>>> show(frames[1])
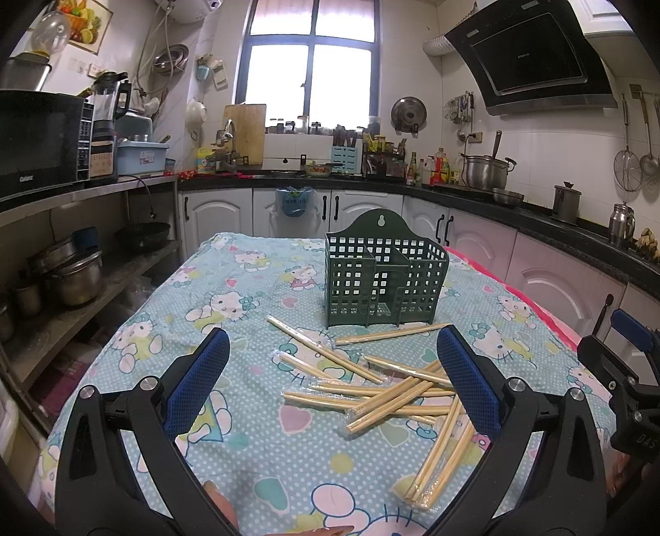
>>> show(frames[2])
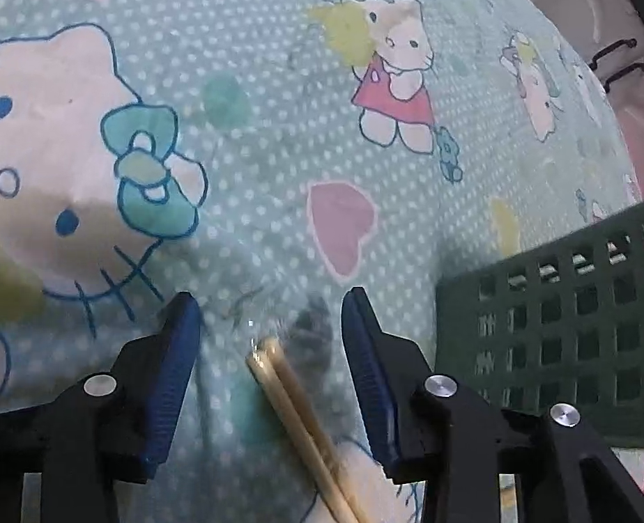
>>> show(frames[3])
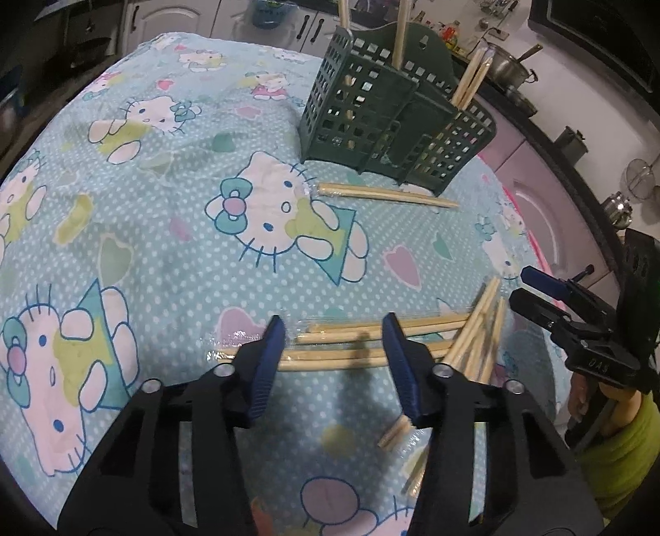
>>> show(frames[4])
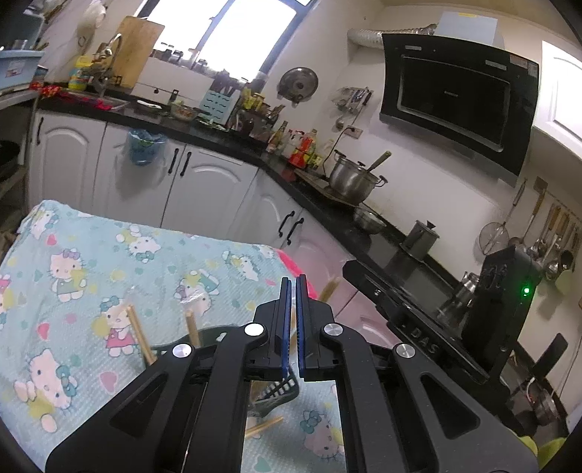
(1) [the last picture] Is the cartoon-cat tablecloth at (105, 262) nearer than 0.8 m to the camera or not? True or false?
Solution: true
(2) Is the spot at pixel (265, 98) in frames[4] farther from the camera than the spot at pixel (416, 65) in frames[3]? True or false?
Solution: true
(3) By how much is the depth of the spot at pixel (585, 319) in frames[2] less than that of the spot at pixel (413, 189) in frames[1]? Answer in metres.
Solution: 1.09 m
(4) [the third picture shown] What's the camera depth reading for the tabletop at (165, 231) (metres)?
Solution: 0.13 m
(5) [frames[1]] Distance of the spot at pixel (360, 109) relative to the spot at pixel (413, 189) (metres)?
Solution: 1.00 m
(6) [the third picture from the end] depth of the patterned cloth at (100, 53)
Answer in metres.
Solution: 0.11 m
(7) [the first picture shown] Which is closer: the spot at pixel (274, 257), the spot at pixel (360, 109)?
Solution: the spot at pixel (274, 257)
